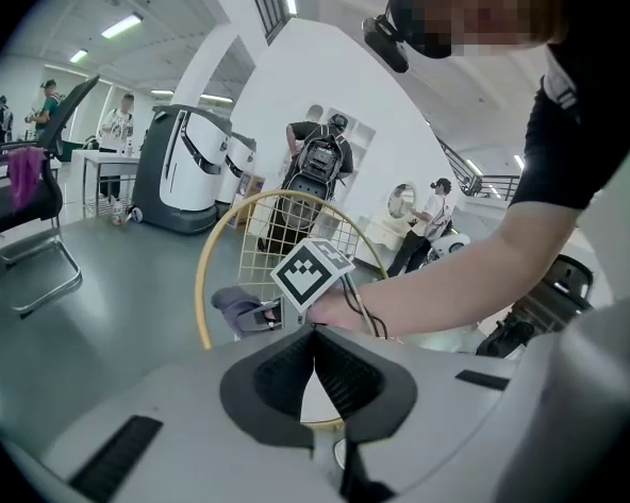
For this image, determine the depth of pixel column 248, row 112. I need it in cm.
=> It's 172.7 centimeters away.
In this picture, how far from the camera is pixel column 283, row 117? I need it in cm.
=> 174.7 centimeters, roughly.
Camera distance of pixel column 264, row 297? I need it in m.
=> It's about 1.077 meters away.
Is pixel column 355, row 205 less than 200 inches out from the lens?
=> yes
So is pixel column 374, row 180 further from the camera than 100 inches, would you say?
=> no
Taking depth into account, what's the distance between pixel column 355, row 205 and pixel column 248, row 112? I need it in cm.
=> 207.5 centimeters
